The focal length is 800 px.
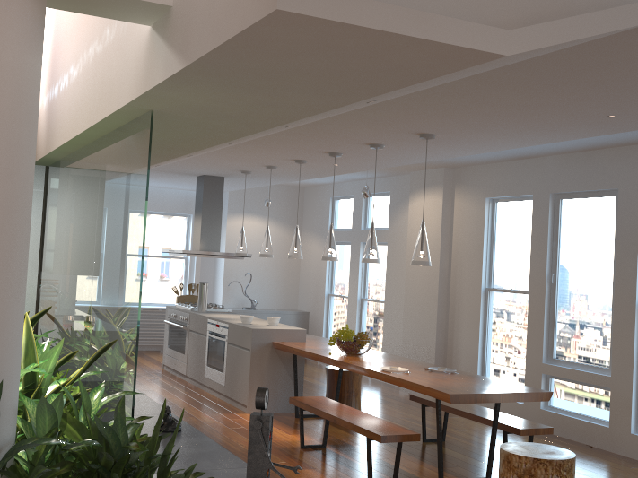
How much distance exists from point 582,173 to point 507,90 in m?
3.52

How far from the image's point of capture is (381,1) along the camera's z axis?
106 inches

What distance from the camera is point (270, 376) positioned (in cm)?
788

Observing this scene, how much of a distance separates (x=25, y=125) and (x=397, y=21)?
61.5 inches

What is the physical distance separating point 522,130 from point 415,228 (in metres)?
4.21

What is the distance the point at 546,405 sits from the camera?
795 centimetres

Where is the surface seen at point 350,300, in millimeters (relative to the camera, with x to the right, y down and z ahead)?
(443, 879, 11355)

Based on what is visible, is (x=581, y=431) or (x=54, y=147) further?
(x=581, y=431)

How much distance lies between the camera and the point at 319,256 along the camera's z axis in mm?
12270

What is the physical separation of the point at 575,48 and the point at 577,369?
4732 millimetres

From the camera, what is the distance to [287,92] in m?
3.54

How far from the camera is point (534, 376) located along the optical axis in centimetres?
804

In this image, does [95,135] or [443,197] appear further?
[443,197]

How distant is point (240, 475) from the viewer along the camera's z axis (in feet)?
13.8

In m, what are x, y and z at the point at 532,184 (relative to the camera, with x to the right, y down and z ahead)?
(2.18, -0.56, 8.22)

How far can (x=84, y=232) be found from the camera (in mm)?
5503

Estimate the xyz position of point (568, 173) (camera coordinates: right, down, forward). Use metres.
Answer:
(2.40, -0.63, 7.79)

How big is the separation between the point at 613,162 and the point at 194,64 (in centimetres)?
526

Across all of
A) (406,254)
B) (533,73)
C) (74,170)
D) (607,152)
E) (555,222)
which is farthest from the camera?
(406,254)

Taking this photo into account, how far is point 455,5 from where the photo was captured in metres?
2.82

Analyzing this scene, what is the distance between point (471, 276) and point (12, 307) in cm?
657

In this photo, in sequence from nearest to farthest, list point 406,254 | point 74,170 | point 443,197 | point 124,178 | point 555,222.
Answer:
point 124,178, point 74,170, point 555,222, point 443,197, point 406,254

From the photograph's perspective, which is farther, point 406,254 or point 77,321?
point 406,254
